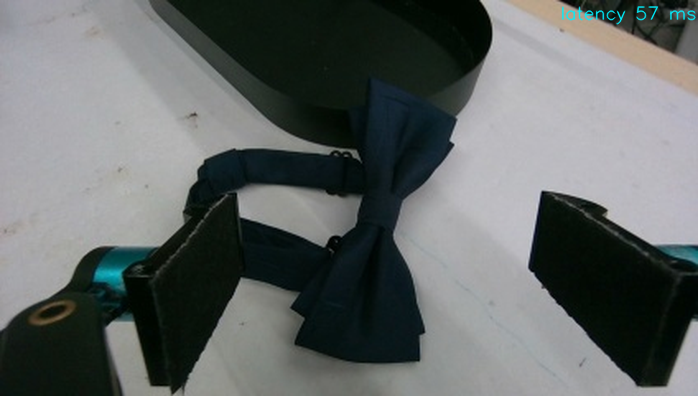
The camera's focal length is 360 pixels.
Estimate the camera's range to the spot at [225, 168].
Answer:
17.4 cm.
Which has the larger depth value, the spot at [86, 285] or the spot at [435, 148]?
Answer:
The spot at [435, 148].
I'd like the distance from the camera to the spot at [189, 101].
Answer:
21.9 cm.
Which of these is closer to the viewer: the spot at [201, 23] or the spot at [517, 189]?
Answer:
The spot at [517, 189].
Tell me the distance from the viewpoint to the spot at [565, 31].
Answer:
25.8 cm.
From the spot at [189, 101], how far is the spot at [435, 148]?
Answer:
15.2 cm.
